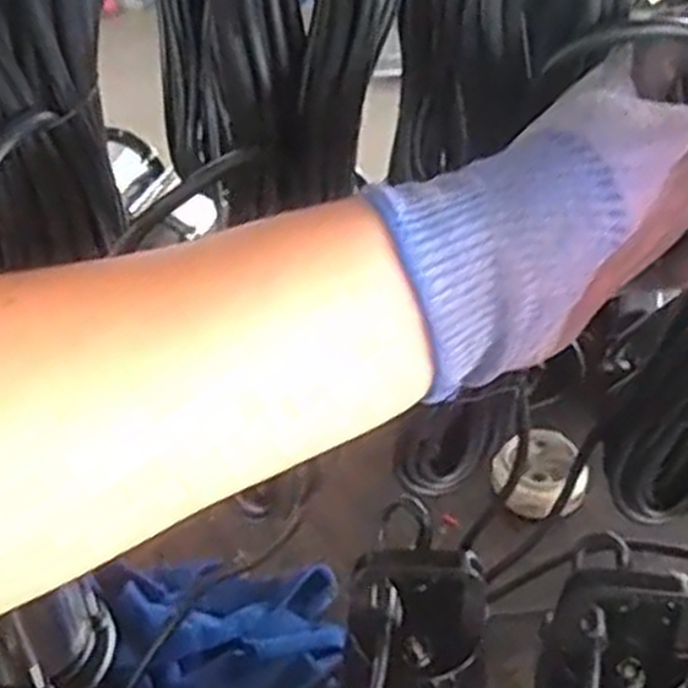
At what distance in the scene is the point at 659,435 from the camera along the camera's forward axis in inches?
19.69

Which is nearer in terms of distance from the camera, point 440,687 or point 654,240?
point 654,240

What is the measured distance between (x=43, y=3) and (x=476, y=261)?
197 millimetres

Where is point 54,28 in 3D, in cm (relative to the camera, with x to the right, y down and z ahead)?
(-10.9, -11.9, 35.9)

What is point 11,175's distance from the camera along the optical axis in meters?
0.390

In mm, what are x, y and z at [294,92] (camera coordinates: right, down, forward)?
(-20, -104, 387)

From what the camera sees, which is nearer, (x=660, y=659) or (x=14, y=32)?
(x=14, y=32)

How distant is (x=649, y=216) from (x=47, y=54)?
0.762ft

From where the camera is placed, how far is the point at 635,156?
27.7 centimetres

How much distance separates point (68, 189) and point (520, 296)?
221mm

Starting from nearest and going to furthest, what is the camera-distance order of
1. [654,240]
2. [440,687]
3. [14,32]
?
[654,240] → [14,32] → [440,687]

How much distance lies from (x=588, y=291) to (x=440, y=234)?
2.04 inches

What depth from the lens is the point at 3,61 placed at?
36.7 cm

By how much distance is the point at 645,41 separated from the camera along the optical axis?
1.084 feet

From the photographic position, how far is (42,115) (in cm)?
37.0

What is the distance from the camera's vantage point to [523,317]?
28.3 cm

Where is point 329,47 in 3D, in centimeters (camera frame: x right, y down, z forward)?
(-0.6, -12.0, 37.8)

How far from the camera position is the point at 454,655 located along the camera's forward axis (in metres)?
0.564

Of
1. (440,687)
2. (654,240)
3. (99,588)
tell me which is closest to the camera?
(654,240)

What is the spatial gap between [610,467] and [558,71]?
267 mm

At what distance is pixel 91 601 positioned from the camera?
0.808 meters
